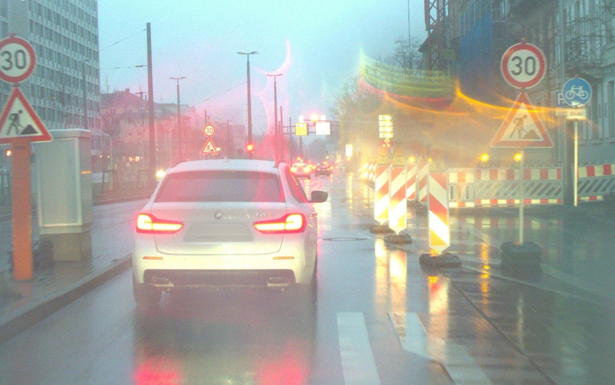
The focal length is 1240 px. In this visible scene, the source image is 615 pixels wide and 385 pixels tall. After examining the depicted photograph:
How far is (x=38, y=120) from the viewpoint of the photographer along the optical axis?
623 inches

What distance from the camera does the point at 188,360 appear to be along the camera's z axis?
36.3 ft

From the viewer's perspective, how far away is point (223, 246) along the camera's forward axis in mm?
11163

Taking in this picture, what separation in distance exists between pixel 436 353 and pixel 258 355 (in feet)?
21.1

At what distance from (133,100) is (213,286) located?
542cm

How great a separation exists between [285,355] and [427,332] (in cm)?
637

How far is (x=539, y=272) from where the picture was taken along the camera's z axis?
29715 millimetres

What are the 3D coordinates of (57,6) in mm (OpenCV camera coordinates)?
(-3172, -2341, 15737)

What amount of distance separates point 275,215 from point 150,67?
5.44 metres

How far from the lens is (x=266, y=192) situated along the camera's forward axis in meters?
11.2

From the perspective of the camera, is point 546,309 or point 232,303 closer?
point 232,303

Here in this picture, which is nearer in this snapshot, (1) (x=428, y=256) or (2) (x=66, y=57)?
(2) (x=66, y=57)

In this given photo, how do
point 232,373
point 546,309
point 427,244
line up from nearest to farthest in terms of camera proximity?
point 232,373 < point 427,244 < point 546,309

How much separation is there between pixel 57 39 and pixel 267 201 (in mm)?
5813

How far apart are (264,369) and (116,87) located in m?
6.04

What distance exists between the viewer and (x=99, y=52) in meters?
15.9

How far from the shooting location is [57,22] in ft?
51.7

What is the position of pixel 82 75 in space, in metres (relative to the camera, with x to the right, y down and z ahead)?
(-2.87, -1.49, 15.89)

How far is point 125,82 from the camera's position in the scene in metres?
16.0

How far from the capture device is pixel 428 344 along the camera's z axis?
55.6 ft

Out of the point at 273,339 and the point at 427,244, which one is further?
the point at 427,244

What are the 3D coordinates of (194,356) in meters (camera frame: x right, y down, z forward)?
(-1.01, 1.45, 11.08)

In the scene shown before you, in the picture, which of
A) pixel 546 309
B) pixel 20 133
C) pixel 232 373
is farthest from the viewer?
pixel 546 309
